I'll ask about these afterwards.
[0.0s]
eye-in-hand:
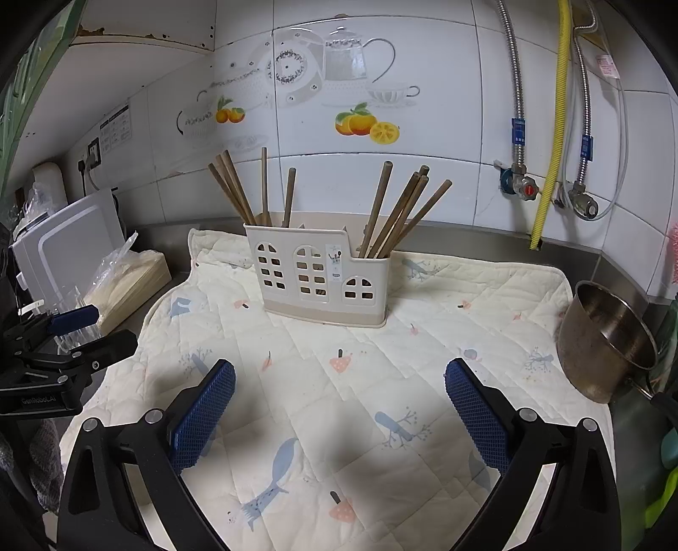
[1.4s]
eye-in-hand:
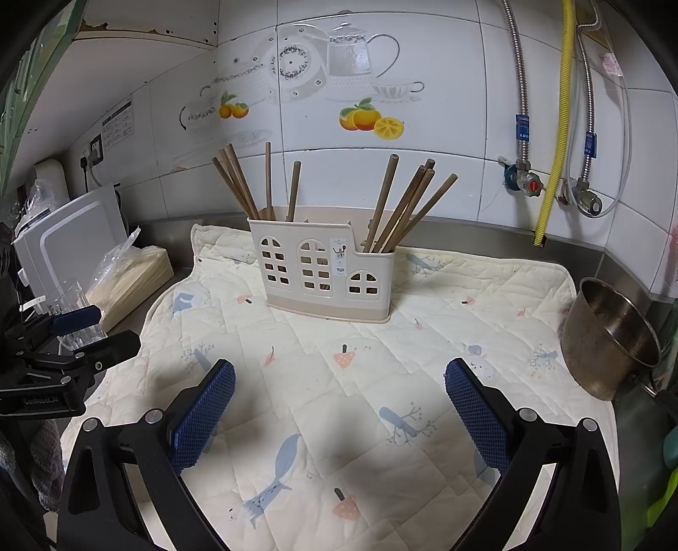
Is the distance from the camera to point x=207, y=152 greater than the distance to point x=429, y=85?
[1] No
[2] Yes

2

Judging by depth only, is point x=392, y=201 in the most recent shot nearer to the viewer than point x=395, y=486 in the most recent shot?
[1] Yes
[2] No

2

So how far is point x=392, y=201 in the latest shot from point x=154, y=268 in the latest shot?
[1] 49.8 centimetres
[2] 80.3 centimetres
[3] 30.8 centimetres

1

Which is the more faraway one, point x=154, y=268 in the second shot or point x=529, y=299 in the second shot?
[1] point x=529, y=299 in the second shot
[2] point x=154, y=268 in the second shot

2

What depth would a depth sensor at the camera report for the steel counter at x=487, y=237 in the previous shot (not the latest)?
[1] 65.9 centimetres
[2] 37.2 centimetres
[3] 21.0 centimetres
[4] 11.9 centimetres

2

